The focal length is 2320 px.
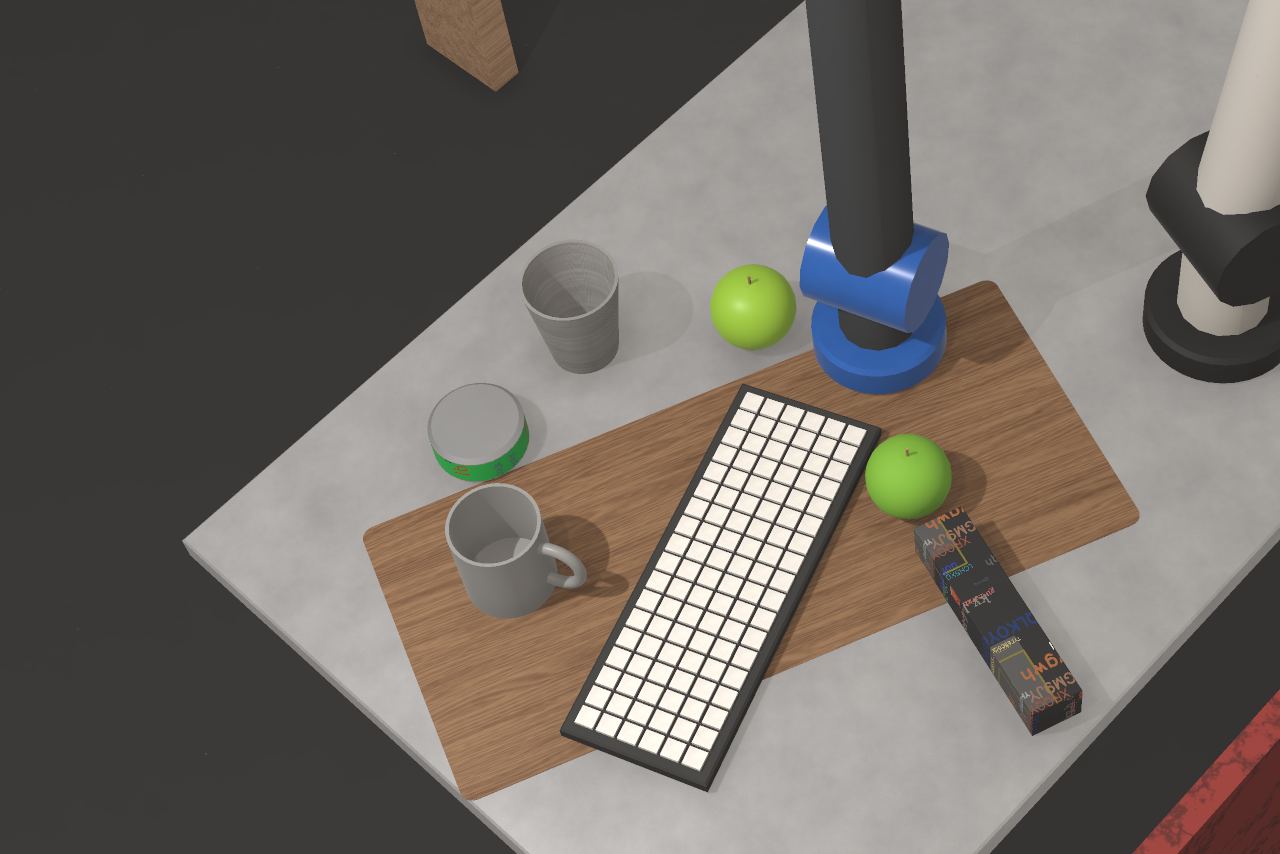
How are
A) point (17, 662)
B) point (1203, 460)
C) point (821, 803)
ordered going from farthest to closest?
point (17, 662), point (1203, 460), point (821, 803)

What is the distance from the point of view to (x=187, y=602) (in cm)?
288.6

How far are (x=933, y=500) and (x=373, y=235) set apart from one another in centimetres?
144.9

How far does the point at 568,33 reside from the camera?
333.1cm

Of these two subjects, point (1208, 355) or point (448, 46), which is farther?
point (448, 46)

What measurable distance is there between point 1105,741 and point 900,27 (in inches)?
46.98

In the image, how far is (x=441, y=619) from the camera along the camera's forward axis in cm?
193.7

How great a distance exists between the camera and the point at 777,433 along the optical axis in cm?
197.6

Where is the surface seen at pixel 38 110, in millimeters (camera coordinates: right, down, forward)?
(-877, -462, 3380)

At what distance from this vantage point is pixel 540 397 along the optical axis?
2.049 meters

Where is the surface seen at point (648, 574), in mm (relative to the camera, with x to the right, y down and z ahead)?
(7, 122, 1920)

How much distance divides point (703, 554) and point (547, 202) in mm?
1323

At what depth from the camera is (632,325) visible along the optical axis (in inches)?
81.85

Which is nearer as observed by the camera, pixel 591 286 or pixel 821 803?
pixel 821 803

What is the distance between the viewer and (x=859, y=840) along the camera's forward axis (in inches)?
70.23

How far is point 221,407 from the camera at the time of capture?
3044mm

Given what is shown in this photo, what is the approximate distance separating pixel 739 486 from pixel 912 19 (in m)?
0.557
